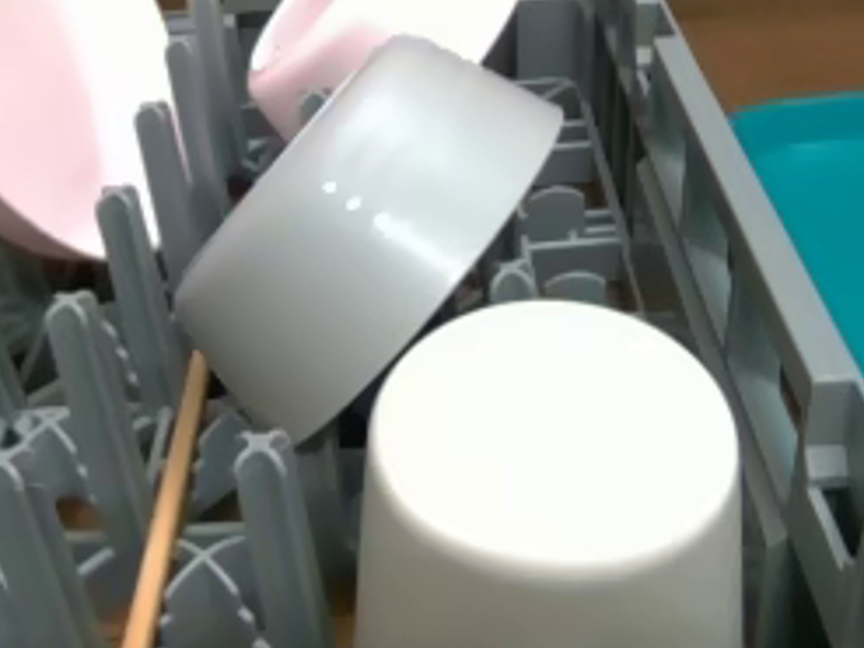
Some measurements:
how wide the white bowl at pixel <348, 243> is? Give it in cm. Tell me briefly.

Best guess: 4.9 cm.

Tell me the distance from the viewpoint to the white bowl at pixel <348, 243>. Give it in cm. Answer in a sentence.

The white bowl at pixel <348, 243> sits about 25.1 cm away.

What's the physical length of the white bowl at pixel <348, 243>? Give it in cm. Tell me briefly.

9.9 cm end to end.

